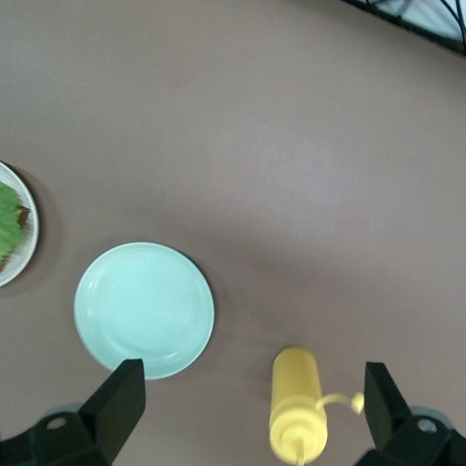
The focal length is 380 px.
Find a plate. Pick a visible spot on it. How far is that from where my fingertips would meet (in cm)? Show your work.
Where the fingertips would meet: pixel (258, 371), depth: about 16.4 cm
Plate: pixel (143, 305), depth: about 54.7 cm
Ahead = object depth - fingertip depth = 54.7 - 16.4 = 38.3 cm
Right of the fingertips: about -19.3 cm
Down from the fingertips: about 4.4 cm
Straight-line distance = sqrt(ahead^2 + right^2 + down^2) = sqrt(38.3^2 + (-19.3)^2 + 4.4^2) = 43.1 cm
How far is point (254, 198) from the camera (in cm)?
53.7
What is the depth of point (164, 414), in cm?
57.0
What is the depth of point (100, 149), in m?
0.535
